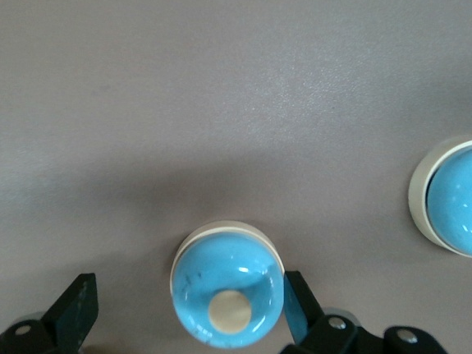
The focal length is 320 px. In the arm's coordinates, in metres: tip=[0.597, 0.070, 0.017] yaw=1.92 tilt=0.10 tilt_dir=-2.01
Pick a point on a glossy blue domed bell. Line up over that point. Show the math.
Glossy blue domed bell: at (227, 294)
Going straight down, the gripper lands at: (190, 277)
Error right in the picture ≈ 0.019 m
Error up in the picture ≈ -0.001 m
Picture right, in the arm's axes = (cos(yaw), sin(yaw)) = (cos(1.92), sin(1.92)) = (-0.342, 0.940)
Picture up, in the arm's axes = (-sin(yaw), cos(yaw)) = (-0.940, -0.342)
Move = error right × picture right + error up × picture up = 0.019 × (-0.342, 0.940) + (-0.001) × (-0.940, -0.342) = (-0.006, 0.018) m
Target = tip + move = (0.597, 0.070) + (-0.006, 0.018) = (0.591, 0.088) m
Length of the move = √((-0.006)² + 0.018²) = 0.019 m
Lined up to begin with (within 0.02 m)? 0.019 < 0.02, so yes
